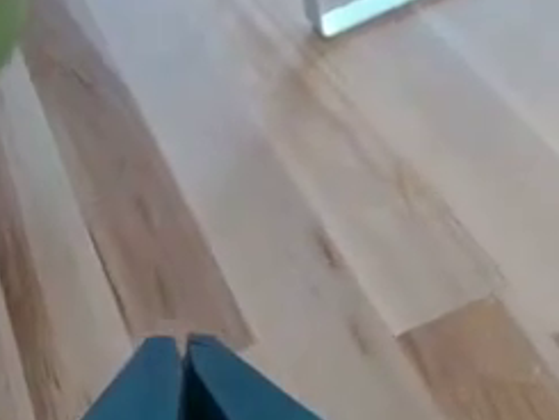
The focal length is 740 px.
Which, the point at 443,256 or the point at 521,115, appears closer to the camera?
the point at 443,256

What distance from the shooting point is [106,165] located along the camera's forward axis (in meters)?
0.34

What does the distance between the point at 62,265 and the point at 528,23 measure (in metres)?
0.23

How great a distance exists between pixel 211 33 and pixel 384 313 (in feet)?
0.59

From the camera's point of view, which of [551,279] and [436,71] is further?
[436,71]

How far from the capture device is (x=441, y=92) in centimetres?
33.8

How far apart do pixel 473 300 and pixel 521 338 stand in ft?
0.07

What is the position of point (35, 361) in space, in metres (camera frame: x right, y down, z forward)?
(-0.096, 0.060, 0.280)

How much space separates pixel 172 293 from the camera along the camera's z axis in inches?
11.53

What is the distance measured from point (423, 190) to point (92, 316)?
140 mm

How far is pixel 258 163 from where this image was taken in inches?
12.89

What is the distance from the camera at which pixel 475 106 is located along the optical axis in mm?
332

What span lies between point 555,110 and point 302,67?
0.11 meters

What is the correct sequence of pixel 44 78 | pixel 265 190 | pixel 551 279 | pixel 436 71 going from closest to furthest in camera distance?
pixel 551 279 → pixel 265 190 → pixel 436 71 → pixel 44 78

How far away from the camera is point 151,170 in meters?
0.33

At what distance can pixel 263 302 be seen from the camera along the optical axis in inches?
11.30

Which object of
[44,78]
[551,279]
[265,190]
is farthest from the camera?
[44,78]

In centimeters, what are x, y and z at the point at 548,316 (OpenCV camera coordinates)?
(8.8, 3.6, 27.3)

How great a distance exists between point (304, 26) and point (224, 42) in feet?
0.13

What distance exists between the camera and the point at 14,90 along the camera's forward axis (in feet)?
1.24

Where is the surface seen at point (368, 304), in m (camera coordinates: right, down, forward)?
(0.031, 0.035, 0.282)

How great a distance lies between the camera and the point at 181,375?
8.9 centimetres
